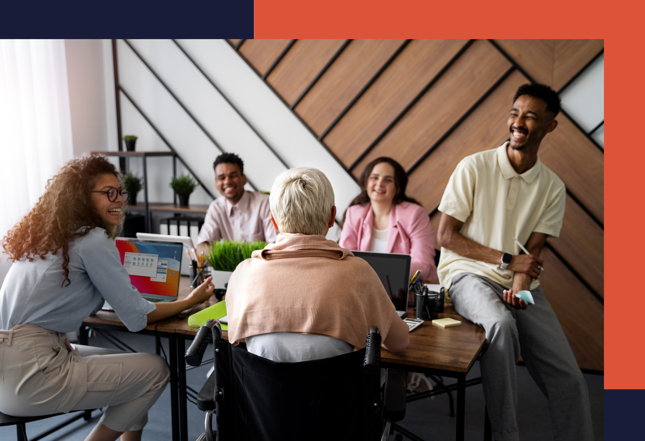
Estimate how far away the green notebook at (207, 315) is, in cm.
187.8
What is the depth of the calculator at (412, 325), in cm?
180.1
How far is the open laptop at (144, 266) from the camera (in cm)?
211.3
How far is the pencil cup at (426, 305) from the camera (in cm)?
187.3
